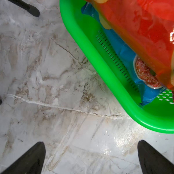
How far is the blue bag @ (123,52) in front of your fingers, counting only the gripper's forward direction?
About 0.113 m.
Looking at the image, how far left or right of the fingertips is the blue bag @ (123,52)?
Right by 0.055 m.
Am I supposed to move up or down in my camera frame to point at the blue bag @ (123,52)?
Up.
